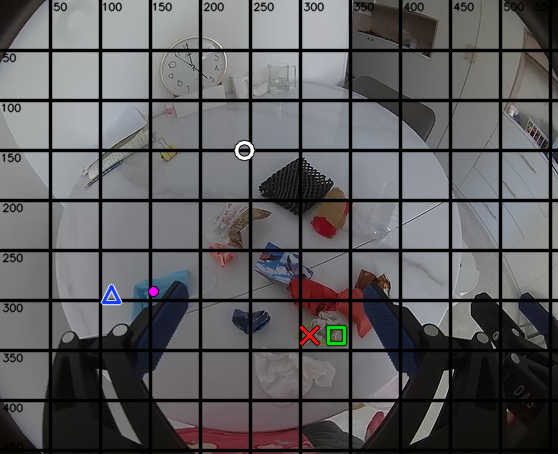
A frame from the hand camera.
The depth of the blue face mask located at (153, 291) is 29 centimetres.
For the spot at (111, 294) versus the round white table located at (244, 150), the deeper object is the round white table located at (244, 150).
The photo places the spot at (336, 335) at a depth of 27 centimetres.
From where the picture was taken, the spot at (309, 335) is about 27 centimetres away.
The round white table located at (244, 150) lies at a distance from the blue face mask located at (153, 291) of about 40 centimetres.
